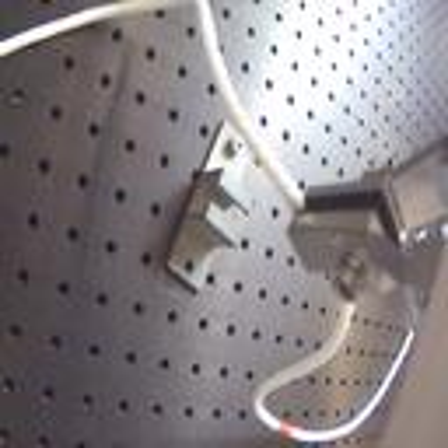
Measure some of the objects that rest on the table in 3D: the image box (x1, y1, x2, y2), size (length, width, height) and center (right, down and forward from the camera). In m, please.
- gray metal bracket: [168, 122, 252, 290], [0.087, 0.034, 0.029], [-0.001, -0.009, 0.243] m

